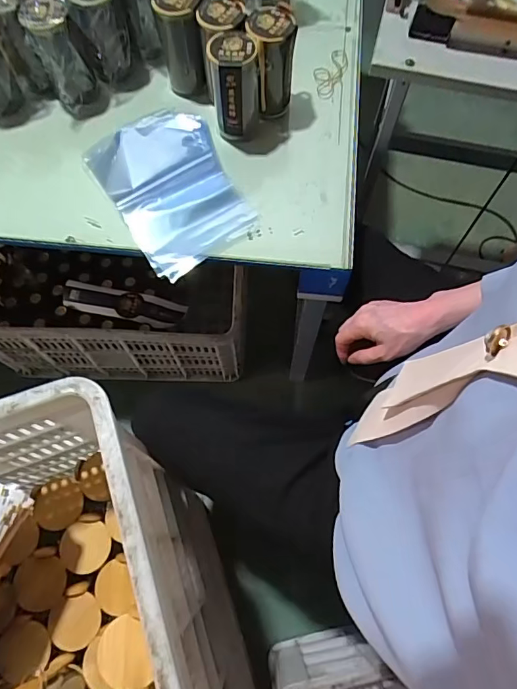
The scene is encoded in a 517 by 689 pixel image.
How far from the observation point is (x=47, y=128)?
72.6 centimetres

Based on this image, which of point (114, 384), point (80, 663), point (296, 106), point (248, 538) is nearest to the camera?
point (80, 663)

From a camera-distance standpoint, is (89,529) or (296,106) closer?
(89,529)

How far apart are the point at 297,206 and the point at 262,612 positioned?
83.5cm

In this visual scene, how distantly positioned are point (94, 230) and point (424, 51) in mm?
492

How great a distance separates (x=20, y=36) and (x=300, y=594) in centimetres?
113.1

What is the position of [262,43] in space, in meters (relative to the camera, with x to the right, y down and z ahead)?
(0.005, -0.410, 0.639)

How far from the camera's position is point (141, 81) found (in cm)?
77.0

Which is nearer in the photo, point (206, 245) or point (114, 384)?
point (206, 245)

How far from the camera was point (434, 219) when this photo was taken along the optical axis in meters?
1.399

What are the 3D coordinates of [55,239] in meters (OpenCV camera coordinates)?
(-0.283, -0.147, 0.663)

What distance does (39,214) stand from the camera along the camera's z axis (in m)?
0.663

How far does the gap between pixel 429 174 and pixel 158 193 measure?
3.426 ft

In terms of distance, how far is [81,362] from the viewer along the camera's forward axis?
1.095 m

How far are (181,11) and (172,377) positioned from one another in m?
0.768

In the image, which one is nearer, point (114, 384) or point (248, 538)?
point (248, 538)

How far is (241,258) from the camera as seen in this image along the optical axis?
0.666 m

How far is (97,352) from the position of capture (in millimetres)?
1039

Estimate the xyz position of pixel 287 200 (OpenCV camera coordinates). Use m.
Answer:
(0.043, -0.211, 0.685)

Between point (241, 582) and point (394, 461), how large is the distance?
0.712 m

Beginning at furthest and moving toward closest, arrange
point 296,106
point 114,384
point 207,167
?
point 114,384 > point 296,106 > point 207,167

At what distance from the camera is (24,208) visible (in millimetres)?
664

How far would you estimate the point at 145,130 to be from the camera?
0.711 m
